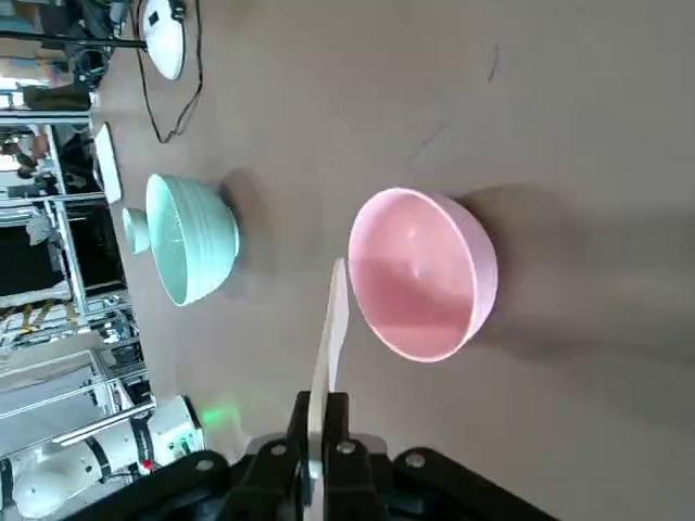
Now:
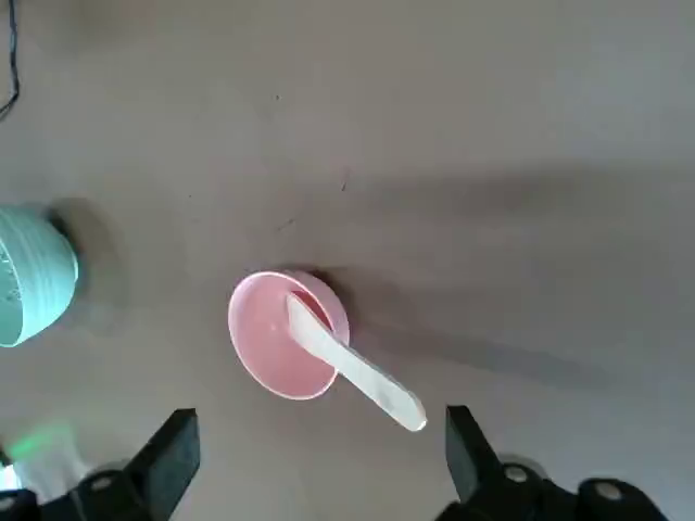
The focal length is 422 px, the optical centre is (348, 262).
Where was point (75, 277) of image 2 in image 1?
[236, 246]
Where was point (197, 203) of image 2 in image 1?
[331, 146]
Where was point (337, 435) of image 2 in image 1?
[484, 430]
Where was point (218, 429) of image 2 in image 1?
[352, 409]
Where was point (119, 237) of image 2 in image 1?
[269, 200]
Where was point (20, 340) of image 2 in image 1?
[187, 300]
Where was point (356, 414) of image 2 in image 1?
[511, 401]
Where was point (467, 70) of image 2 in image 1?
out of view
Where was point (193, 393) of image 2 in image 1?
hidden
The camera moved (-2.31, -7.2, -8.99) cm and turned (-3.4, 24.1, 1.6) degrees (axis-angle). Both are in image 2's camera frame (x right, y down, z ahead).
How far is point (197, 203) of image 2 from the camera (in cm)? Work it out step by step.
Same point in image 1: (331, 146)
Lens distortion: small
With the camera's turn undone = (331, 146) rotated by (3.4, -24.1, -1.6) degrees = (132, 106)
Shift in y = 106 - 203 = -97 px
Pixels from centre = 106 - 262 = -156 px
Depth = (focal length * move down - pixels from centre * move ahead) / shift = (422 * (-7.2) - (-156) * (-8.99)) / (-97) = (-3038.4 - 1402.44) / (-97) = -4440.84 / (-97) = 45.8 cm
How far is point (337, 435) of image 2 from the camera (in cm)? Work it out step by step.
Same point in image 1: (484, 430)
Lens distortion: small
With the camera's turn undone = (484, 430) rotated by (3.4, -24.1, -1.6) degrees = (305, 394)
Shift in y = 394 - 435 = -41 px
Pixels from centre = 394 - 262 = 132 px
Depth = (focal length * move down - pixels from centre * move ahead) / shift = (422 * (-7.2) - 132 * (-8.99)) / (-41) = (-3038.4 - (-1186.68)) / (-41) = -1851.72 / (-41) = 45.2 cm
